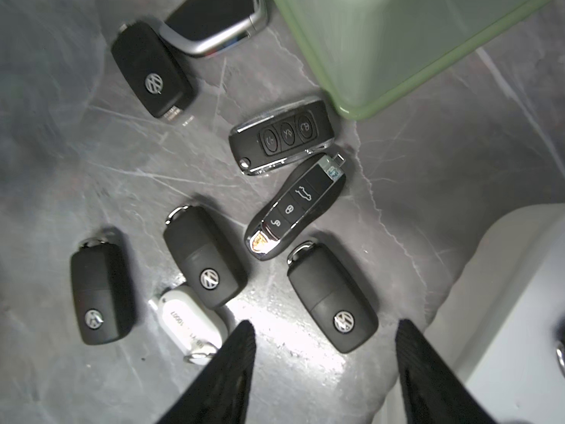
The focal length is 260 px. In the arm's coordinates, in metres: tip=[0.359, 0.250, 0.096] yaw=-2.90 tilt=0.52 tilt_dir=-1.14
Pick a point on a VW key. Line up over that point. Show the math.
VW key: pixel (332, 302)
Where the gripper would land: (327, 280)
Error right in the picture: about 0.003 m
Error up in the picture: about -0.012 m
Picture right, in the arm's axes = (cos(yaw), sin(yaw)) = (cos(-2.90), sin(-2.90)) = (-0.971, -0.239)
Picture up, in the arm's axes = (-sin(yaw), cos(yaw)) = (0.239, -0.971)
Move = error right * picture right + error up * picture up = 0.003 * (-0.971, -0.239) + (-0.012) * (0.239, -0.971) = (-0.006, 0.011) m
Target = tip + move = (0.359, 0.250) + (-0.006, 0.011) = (0.353, 0.261) m
Distance to move = sqrt((-0.006)^2 + 0.011^2) = 0.013 m
Lined up to begin with (within 0.02 m)? 0.013 < 0.02, so yes
